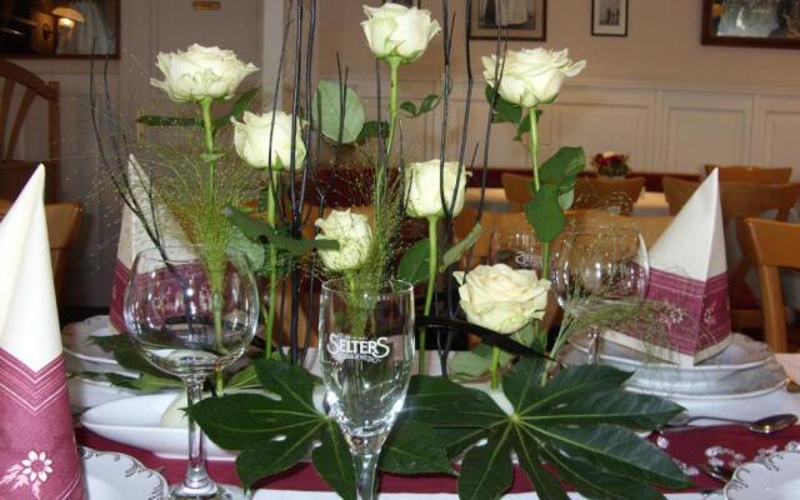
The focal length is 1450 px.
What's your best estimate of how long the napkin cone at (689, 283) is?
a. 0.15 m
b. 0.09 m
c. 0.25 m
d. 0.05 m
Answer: c. 0.25 m
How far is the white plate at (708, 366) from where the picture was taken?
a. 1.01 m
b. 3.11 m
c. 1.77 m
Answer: c. 1.77 m
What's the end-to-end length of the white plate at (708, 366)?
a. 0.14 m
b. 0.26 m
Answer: b. 0.26 m
